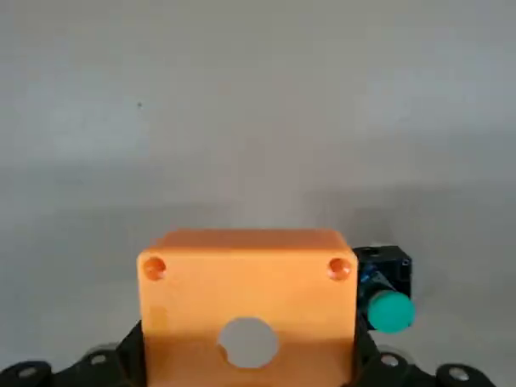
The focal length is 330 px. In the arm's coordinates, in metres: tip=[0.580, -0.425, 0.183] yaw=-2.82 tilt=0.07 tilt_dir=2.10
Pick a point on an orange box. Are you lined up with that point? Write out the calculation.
Orange box: at (205, 278)
Going straight down, the gripper lands at: (256, 315)
Error right in the picture ≈ -0.015 m
Error up in the picture ≈ 0.034 m
Picture right, in the arm's axes = (cos(yaw), sin(yaw)) = (cos(-2.82), sin(-2.82)) = (-0.949, -0.316)
Picture up, in the arm's axes = (-sin(yaw), cos(yaw)) = (0.316, -0.949)
Move = error right × picture right + error up × picture up = -0.015 × (-0.949, -0.316) + 0.034 × (0.316, -0.949) = (0.025, -0.028) m
Goal = tip + move = (0.580, -0.425) + (0.025, -0.028) = (0.605, -0.453) m
Distance to move = √(0.025² + (-0.028)²) = 0.038 m
Lined up (within 0.02 m)? 0.038 ≥ 0.02, so no
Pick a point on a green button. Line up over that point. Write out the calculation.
Green button: at (392, 310)
Going straight down, the gripper lands at: (256, 315)
Error right in the picture ≈ 0.107 m
Error up in the picture ≈ -0.057 m
Picture right, in the arm's axes = (cos(yaw), sin(yaw)) = (cos(-2.82), sin(-2.82)) = (-0.949, -0.316)
Picture up, in the arm's axes = (-sin(yaw), cos(yaw)) = (0.316, -0.949)
Move = error right × picture right + error up × picture up = 0.107 × (-0.949, -0.316) + (-0.057) × (0.316, -0.949) = (-0.120, 0.020) m
Goal = tip + move = (0.580, -0.425) + (-0.120, 0.020) = (0.460, -0.405) m
Distance to move = √((-0.120)² + 0.020²) = 0.122 m
Lined up to begin with (within 0.02 m)? 0.122 ≥ 0.02, so no
